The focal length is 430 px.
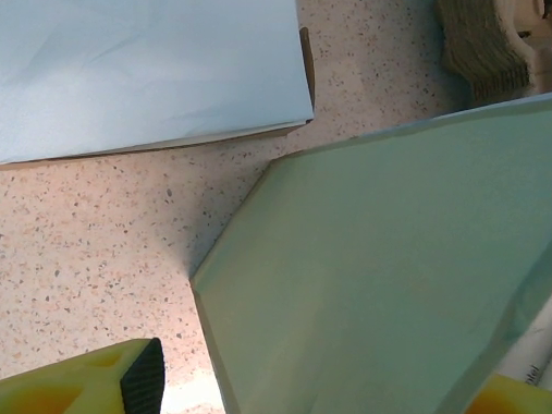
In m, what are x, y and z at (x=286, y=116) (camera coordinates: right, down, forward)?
(0.006, -0.056, 0.261)

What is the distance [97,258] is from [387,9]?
0.294m

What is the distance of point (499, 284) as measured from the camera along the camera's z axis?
0.224 ft

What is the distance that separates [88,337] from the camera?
29.2cm

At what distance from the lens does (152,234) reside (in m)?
0.301

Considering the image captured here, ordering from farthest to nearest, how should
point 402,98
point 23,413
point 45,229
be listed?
point 402,98
point 45,229
point 23,413

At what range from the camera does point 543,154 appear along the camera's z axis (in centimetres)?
7.4

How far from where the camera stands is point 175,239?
30.5 cm

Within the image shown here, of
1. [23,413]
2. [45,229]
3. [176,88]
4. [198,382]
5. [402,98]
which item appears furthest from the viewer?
[402,98]

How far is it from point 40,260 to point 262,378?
0.755ft

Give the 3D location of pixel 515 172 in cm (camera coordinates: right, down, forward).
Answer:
(4.3, -0.6, 7.7)

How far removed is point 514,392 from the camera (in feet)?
0.222

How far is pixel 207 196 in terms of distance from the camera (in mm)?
310

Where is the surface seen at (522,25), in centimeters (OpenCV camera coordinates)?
(17.8, -13.1, 31.2)

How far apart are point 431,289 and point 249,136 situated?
227 millimetres

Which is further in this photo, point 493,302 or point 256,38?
point 256,38

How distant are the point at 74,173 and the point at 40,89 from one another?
0.074 meters

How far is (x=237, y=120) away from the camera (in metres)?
0.254

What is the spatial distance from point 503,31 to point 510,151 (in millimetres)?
227

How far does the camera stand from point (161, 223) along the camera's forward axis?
0.302m

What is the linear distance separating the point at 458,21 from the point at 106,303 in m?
0.313

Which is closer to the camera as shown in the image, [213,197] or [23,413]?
[23,413]

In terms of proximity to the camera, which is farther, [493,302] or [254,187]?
[254,187]
